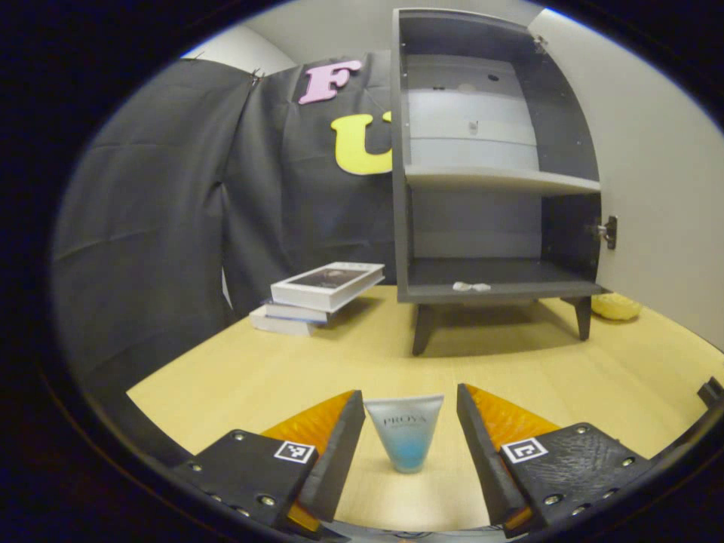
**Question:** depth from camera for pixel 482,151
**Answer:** 0.534m.

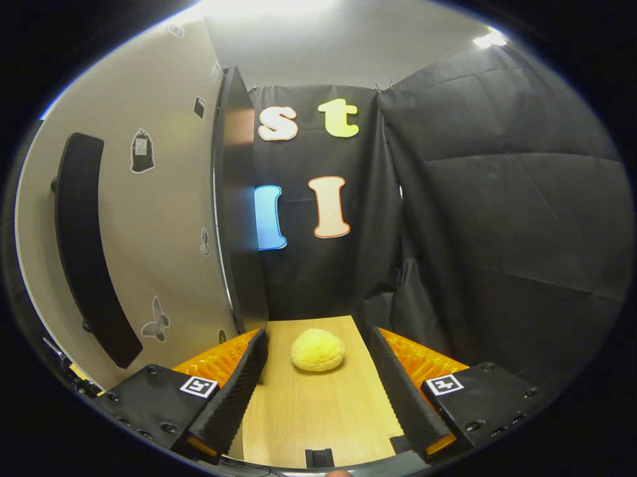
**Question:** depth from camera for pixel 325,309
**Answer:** 0.942m.

